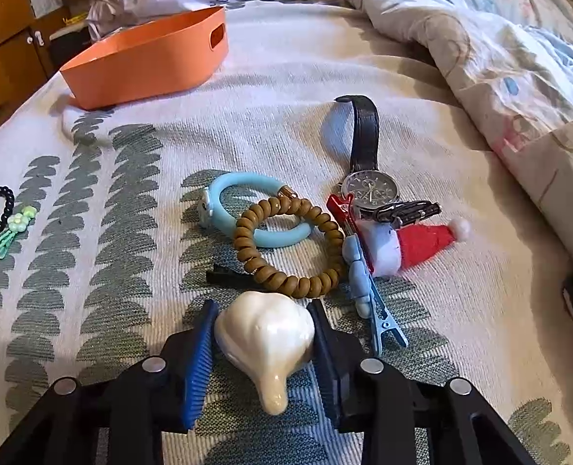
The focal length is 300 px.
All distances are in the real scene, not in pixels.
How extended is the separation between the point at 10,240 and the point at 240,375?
22.0 centimetres

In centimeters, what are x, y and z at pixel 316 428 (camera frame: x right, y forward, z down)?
(1.3, 9.8, 7.4)

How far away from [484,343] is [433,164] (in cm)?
13.2

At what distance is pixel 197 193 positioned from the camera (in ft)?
0.592

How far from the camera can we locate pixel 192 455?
0.281ft

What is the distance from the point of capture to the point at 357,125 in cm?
19.3

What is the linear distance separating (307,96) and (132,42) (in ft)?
0.936

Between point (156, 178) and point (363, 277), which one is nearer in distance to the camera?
point (363, 277)

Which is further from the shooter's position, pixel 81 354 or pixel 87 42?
pixel 87 42

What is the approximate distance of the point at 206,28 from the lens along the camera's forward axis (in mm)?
245

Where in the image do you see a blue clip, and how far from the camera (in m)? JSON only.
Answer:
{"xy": [369, 295], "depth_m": 0.123}

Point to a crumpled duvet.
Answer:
[487, 15]

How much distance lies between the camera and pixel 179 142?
21.2 centimetres

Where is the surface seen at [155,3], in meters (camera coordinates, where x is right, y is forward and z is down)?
(-0.302, 0.530, -0.557)

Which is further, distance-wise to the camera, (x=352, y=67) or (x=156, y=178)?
(x=352, y=67)

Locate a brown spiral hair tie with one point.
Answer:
[289, 245]

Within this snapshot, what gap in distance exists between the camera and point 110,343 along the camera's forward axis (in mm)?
117

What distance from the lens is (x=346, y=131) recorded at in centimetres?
21.8

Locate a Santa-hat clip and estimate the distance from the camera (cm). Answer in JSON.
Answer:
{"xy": [415, 238], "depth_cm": 14.0}

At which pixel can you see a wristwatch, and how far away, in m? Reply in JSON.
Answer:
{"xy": [369, 190], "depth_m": 0.185}

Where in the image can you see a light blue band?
(228,223)

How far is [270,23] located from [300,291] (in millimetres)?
527

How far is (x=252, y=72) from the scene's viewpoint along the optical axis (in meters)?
0.284
